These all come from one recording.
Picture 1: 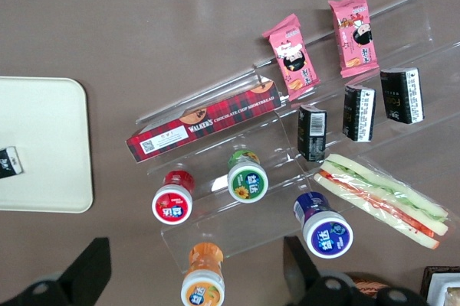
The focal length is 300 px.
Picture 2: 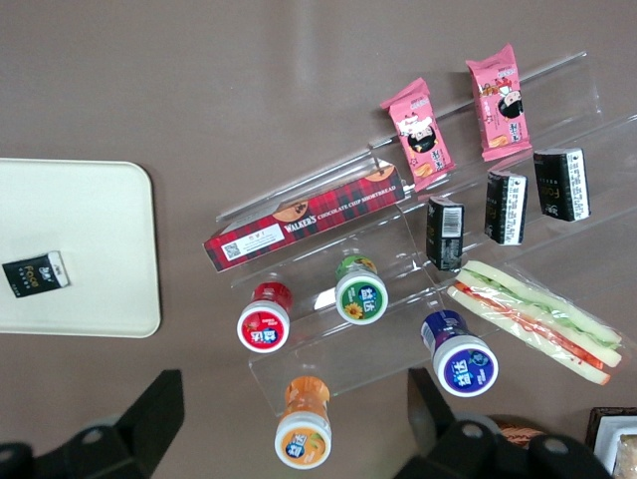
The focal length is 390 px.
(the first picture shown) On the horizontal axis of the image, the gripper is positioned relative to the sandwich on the left.
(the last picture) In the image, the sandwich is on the right.
